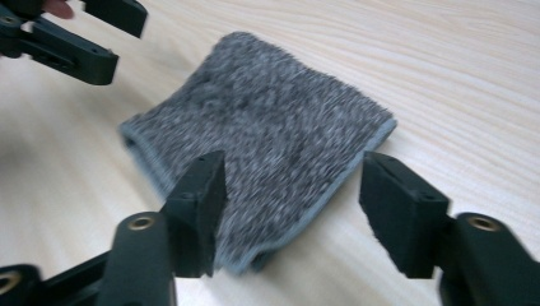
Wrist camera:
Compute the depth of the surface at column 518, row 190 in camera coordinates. Around 16.4 centimeters.
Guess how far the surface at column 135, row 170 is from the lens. The camera is 21.7 centimeters from the surface at column 135, row 170.
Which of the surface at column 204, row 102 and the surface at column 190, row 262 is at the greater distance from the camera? The surface at column 204, row 102 sits farther back.
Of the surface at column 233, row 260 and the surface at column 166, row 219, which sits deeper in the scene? Probably the surface at column 233, row 260.
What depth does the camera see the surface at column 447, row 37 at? Around 24.2 centimeters.
